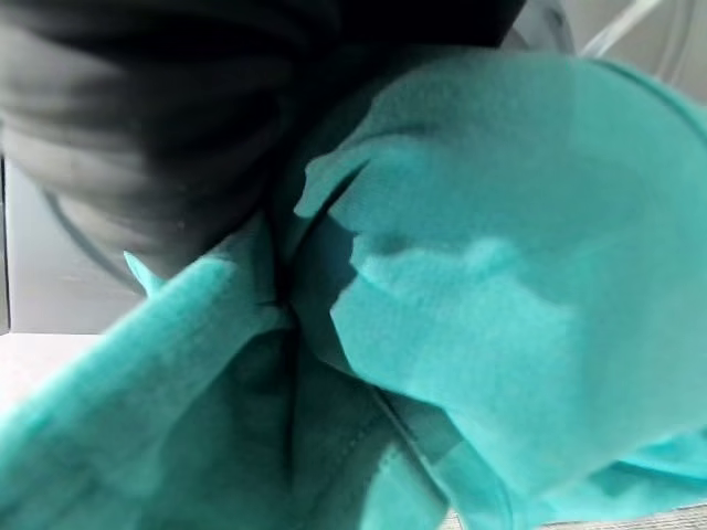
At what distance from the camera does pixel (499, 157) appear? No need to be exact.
It's 3 inches away.

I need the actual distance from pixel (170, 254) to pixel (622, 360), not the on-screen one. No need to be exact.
Close to 4 inches.

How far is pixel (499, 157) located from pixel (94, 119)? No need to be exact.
Estimated: 3 inches.

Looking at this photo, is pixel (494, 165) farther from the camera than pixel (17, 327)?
no

